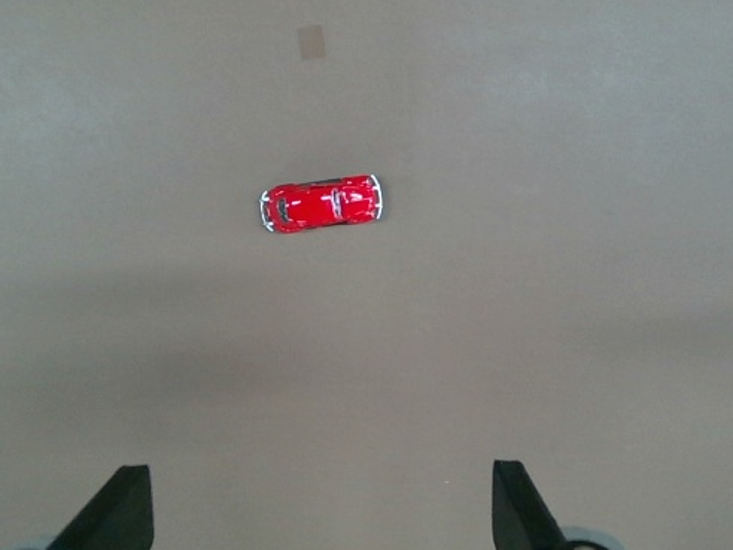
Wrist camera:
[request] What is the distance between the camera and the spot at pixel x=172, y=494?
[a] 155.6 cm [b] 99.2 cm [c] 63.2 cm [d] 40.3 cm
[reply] [c] 63.2 cm
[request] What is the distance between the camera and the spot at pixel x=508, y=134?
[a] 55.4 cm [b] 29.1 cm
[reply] [a] 55.4 cm
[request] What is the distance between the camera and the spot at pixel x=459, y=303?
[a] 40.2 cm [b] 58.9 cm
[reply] [b] 58.9 cm
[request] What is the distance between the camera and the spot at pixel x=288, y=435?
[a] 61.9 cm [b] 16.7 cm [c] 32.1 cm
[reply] [a] 61.9 cm
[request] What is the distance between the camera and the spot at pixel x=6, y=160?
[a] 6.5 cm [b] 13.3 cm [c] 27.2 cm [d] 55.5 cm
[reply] [d] 55.5 cm
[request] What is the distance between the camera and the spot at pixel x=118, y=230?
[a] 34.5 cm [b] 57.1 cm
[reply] [b] 57.1 cm
